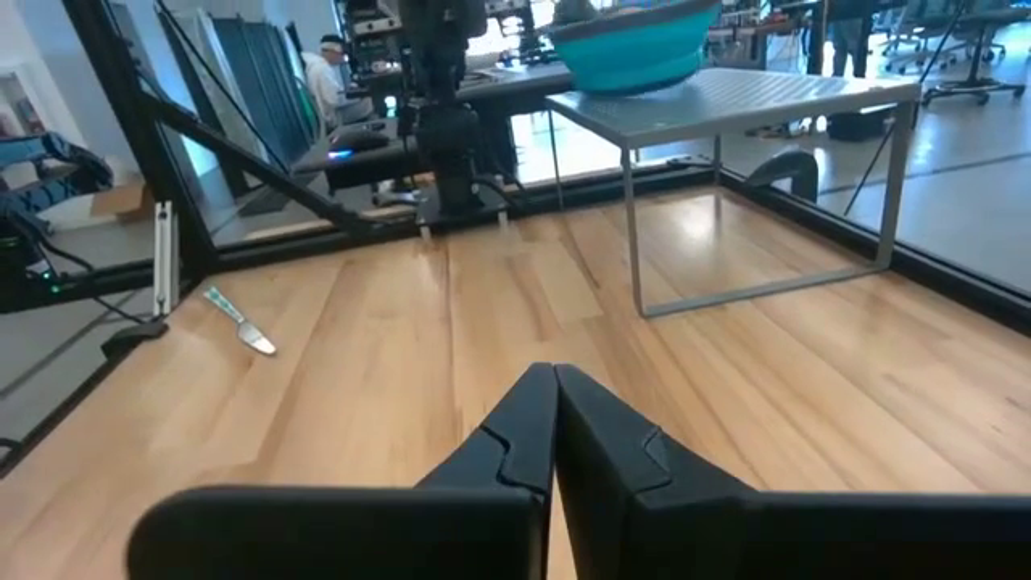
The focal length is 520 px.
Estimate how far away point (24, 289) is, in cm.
68.4
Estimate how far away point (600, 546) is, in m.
0.07
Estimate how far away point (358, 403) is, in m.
0.39
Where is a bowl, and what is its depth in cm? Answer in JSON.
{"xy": [632, 50], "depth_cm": 49.9}
